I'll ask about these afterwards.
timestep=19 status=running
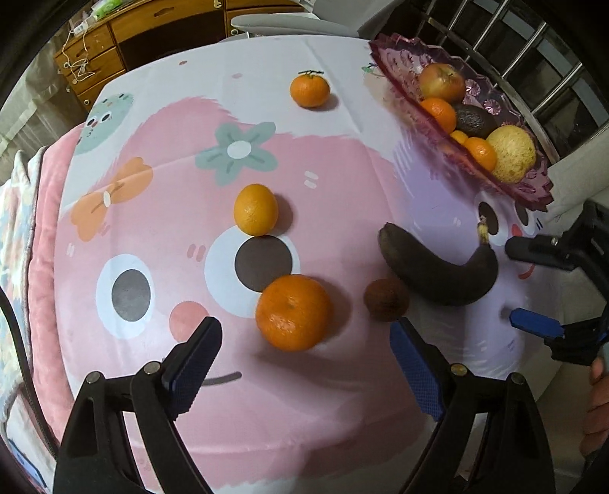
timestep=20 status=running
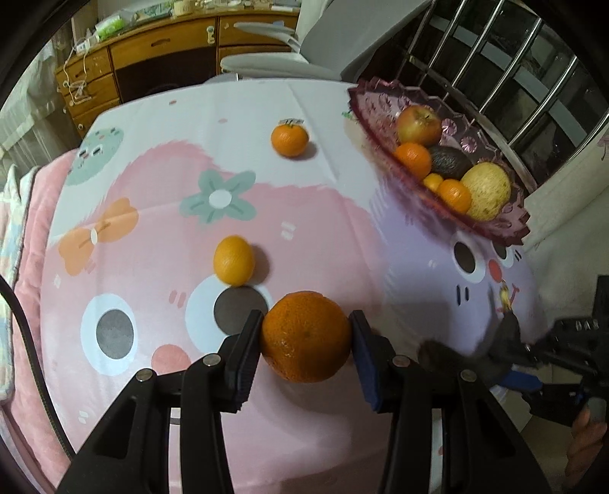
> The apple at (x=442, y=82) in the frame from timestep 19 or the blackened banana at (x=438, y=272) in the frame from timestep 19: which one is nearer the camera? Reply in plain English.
The blackened banana is closer.
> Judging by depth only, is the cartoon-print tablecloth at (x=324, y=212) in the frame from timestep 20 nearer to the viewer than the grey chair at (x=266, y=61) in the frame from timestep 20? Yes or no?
Yes.
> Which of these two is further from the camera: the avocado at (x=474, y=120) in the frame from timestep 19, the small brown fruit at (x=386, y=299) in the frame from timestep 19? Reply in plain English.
I think the avocado.
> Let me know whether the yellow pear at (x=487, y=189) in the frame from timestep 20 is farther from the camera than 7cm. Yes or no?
Yes.
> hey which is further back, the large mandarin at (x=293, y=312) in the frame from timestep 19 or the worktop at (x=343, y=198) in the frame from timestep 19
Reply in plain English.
The worktop, by depth.
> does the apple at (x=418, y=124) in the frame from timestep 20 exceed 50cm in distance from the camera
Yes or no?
No.
